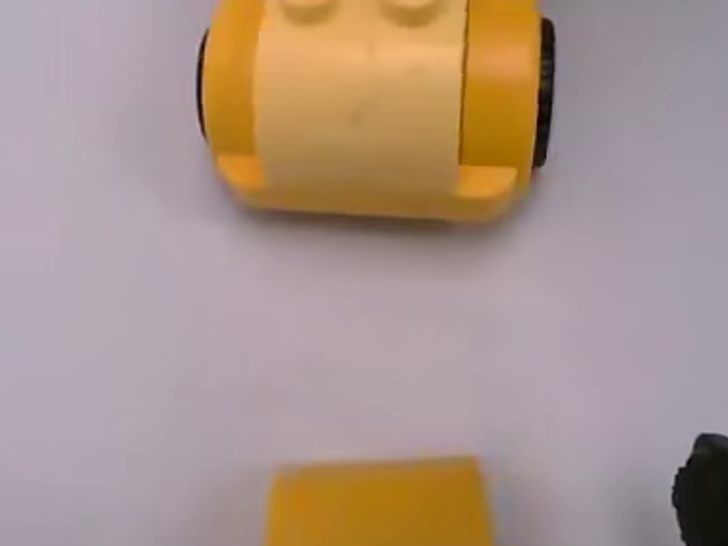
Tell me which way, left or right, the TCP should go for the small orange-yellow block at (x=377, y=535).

right

